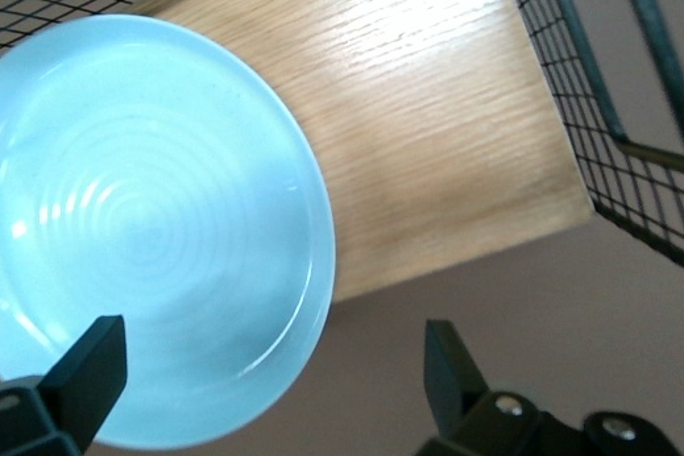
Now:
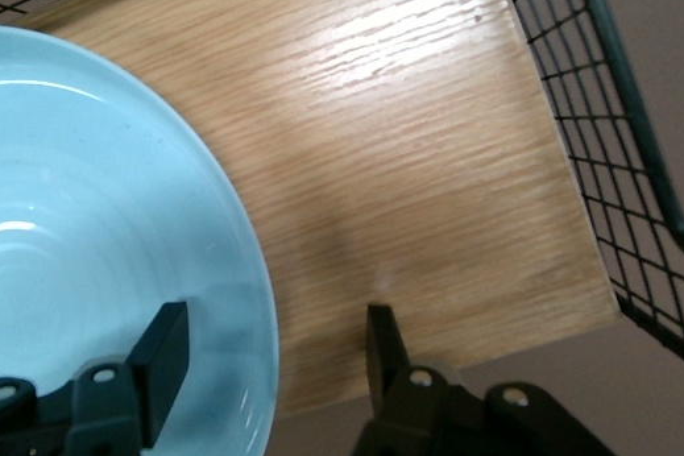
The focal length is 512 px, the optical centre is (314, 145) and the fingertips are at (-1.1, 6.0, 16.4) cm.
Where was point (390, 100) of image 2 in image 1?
[413, 56]
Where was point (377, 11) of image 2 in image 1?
out of view
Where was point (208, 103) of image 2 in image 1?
[273, 65]
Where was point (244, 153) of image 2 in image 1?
[302, 102]
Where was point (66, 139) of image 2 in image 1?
[167, 96]
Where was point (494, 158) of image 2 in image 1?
[494, 97]
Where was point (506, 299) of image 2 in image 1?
[506, 205]
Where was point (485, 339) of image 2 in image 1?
[491, 235]
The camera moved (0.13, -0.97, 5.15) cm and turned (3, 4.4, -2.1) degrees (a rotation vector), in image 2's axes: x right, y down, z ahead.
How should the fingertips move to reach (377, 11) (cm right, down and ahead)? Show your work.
In image 1: out of view, so can't triangulate
Depth ≈ 15.4 cm
Right of the camera = (x - centre x) * depth / focal length = (377 - 314) * 15.4 / 512 = 1.9 cm
Down from the camera = (y - centre y) * depth / focal length = (11 - 145) * 15.4 / 512 = -4.0 cm
From the fingertips = (right, down, depth) - fingertips = (1.9, -4.0, 15.4) - (-1.1, 6.0, 16.4) = (3.0, -10.0, -1.0) cm
Would the fingertips close on that exact spot? no
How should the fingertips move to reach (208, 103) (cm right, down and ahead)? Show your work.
In image 1: (273, 65)
Lens distortion: small
Corrected for the turn = (273, 65) rotated by (-3, -4.4, 2.1) degrees = (236, 90)
Shift in x = 236 - 208 = 28 px
Pixels from centre = 236 - 314 = -78 px
Depth = (focal length * move right - pixels from centre * move ahead) / shift = (512 * 0.13 - (-78) * 5.15) / 28 = (66.56 - (-401.7)) / 28 = 468.26 / 28 = 16.7 cm
Right of the camera = (x - centre x) * depth / focal length = (208 - 314) * 16.7 / 512 = -3.5 cm
Down from the camera = (y - centre y) * depth / focal length = (103 - 145) * 16.7 / 512 = -1.4 cm
From the fingertips = (right, down, depth) - fingertips = (-3.5, -1.4, 16.7) - (-1.1, 6.0, 16.4) = (-2.4, -7.4, 0.3) cm
Would the fingertips close on that exact spot? no
